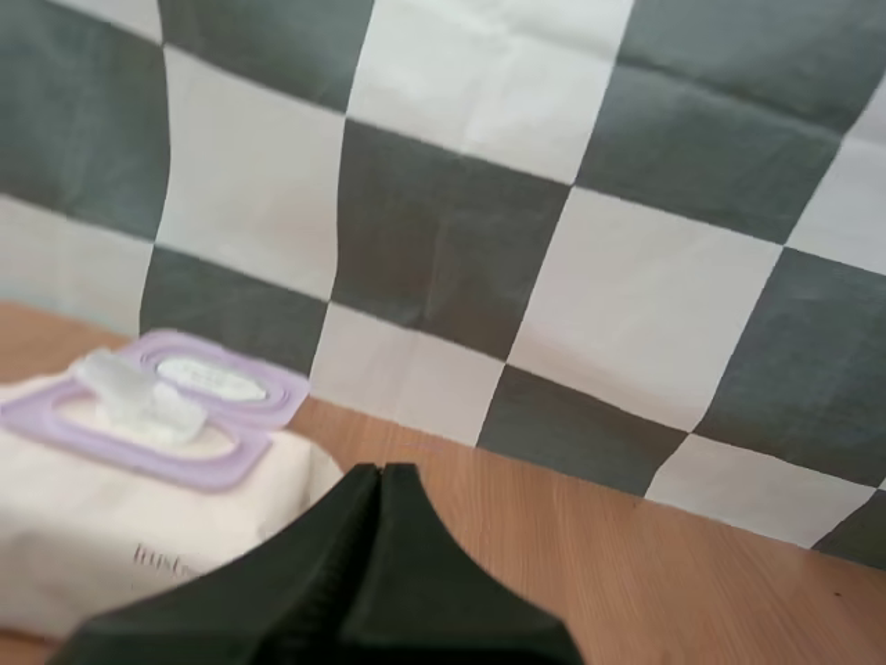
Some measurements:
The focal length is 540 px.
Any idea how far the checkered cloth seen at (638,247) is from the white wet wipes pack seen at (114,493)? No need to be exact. About 34 cm apart.
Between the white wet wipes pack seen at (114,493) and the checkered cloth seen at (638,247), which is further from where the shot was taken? I'd go with the checkered cloth.
